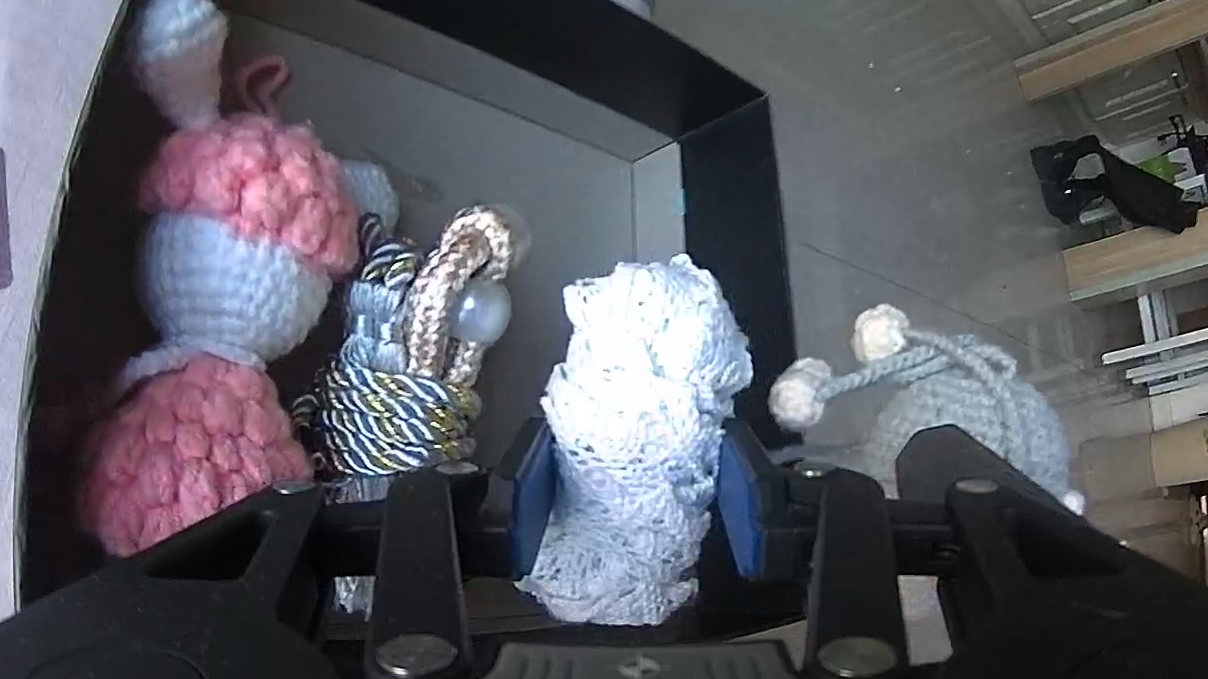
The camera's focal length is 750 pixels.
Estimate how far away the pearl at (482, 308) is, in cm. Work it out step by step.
Actual span ≈ 1.5 cm
Edges: (472, 342), (492, 280)
Span in pixels = sqrt((492 - 472)^2 + (342 - 280)^2) = 65 px
Distance = focal length * actual span / span in pixels = 750 * 1.5 / 65 = 17.3 cm
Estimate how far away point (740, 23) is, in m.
0.744
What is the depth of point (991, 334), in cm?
105.6
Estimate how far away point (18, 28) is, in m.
0.141
